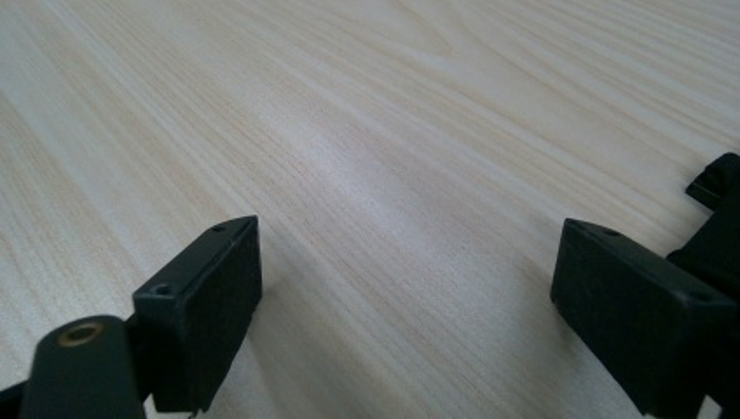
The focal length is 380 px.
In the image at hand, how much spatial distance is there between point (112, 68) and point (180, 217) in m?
0.08

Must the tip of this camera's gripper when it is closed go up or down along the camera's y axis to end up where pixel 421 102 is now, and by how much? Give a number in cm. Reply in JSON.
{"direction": "up", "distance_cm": 4.5}

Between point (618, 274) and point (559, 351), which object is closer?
point (618, 274)

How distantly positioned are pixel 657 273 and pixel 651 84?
11.4 centimetres

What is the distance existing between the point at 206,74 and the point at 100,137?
43 mm

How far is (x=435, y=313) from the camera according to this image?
0.10 m

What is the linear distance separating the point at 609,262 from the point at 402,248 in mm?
54

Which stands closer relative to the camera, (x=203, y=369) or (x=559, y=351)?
(x=203, y=369)

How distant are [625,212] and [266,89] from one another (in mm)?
127

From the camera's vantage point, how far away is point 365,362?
0.314ft

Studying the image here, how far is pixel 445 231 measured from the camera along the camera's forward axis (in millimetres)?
113

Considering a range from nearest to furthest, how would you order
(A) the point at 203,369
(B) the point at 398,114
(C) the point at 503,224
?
1. (A) the point at 203,369
2. (C) the point at 503,224
3. (B) the point at 398,114

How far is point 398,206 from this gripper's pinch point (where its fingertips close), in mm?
8

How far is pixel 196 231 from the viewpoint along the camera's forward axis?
11.3 cm

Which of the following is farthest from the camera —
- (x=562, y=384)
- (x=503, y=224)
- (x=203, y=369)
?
(x=503, y=224)

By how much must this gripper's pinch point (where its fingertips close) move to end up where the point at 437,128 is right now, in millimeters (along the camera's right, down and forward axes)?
(15, -34, 19)

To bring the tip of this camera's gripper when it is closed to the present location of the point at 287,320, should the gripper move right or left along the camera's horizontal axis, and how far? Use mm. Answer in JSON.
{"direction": "left", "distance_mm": 31}

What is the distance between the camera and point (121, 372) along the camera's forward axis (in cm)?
4.7

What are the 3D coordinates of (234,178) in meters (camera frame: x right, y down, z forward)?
(-0.043, -0.010, 0.121)

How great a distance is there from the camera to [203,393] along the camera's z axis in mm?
64

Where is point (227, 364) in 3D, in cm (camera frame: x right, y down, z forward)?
(-2.7, 3.0, 7.2)

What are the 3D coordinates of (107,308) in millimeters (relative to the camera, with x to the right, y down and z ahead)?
(-71, 27, 102)

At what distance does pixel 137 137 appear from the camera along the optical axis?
0.425 ft

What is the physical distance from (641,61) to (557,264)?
0.367 ft

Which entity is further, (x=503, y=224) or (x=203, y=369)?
(x=503, y=224)

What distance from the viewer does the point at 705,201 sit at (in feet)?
0.38

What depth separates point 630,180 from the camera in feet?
0.40
